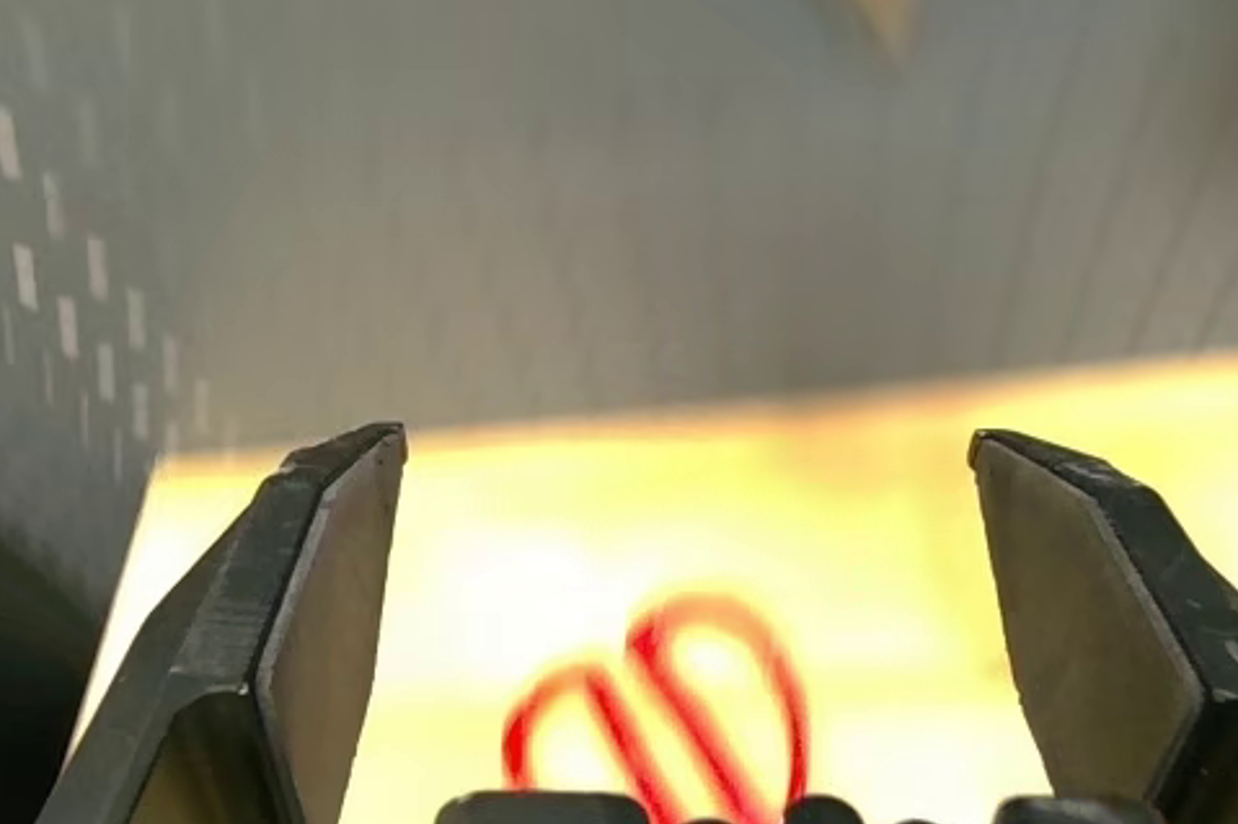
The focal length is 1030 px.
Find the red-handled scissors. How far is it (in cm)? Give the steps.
Pixel: (719, 613)
Endpoints: (689, 741), (794, 675)
Size in the image = sqrt((794 - 689)**2 + (741 - 675)**2) = 124 px
Physical size ~ 3.9 cm
Distance from the camera = focal length * physical size / size in the image = 1030 * 3.9 / 124 = 32.4 cm
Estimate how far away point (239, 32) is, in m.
0.256
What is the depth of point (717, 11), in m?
0.253
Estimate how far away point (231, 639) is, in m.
0.081
